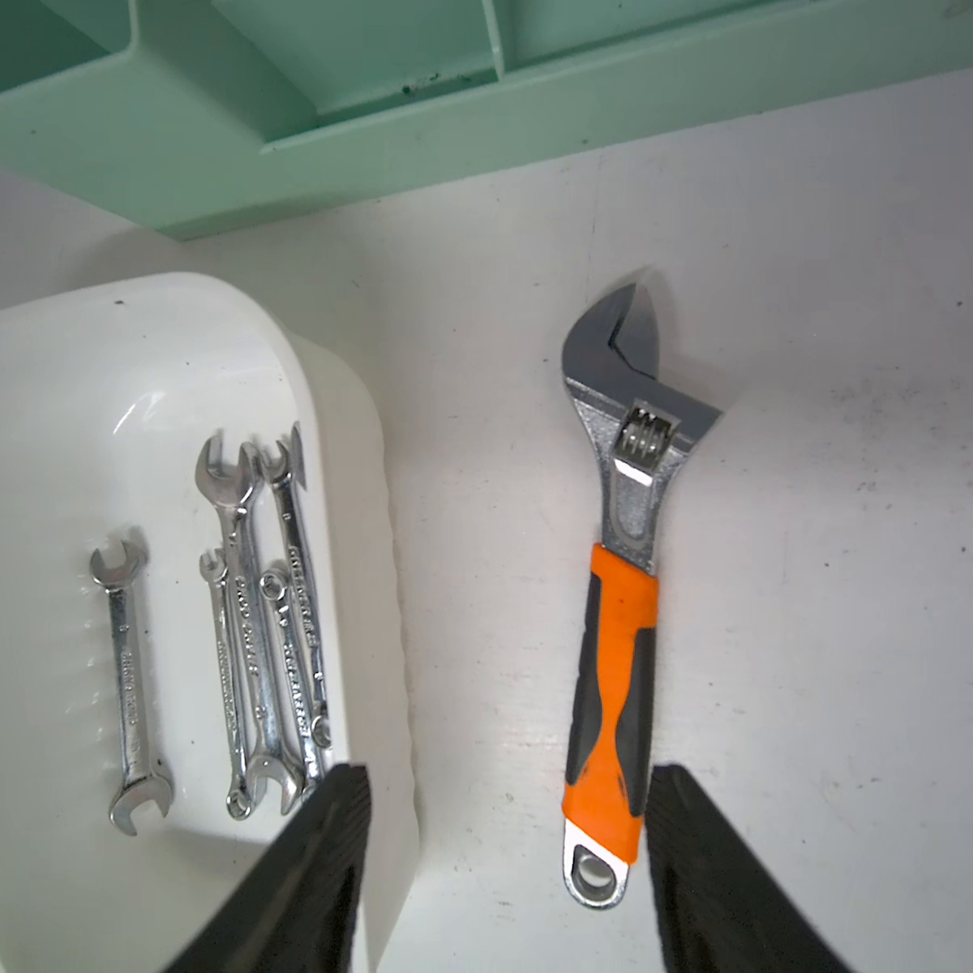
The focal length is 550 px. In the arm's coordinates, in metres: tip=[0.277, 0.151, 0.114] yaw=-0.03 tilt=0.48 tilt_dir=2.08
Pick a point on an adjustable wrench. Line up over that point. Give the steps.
Adjustable wrench: pixel (619, 657)
Spot straight below the gripper: (574, 618)
Offset right in the image ≈ 0.016 m
Offset up in the image ≈ -0.009 m
Image right, in the arm's axes = (cos(yaw), sin(yaw)) = (cos(-0.03), sin(-0.03)) = (1.000, -0.030)
Image up, in the arm's axes = (-sin(yaw), cos(yaw)) = (0.030, 1.000)
Move = offset right × image right + offset up × image up = 0.016 × (1.000, -0.030) + (-0.009) × (0.030, 1.000) = (0.016, -0.009) m
Target = tip + move = (0.277, 0.151) + (0.016, -0.009) = (0.293, 0.142) m
Distance to move = √(0.016² + (-0.009)²) = 0.018 m
Lined up before moving (within 0.02 m)? 0.018 < 0.02, so yes
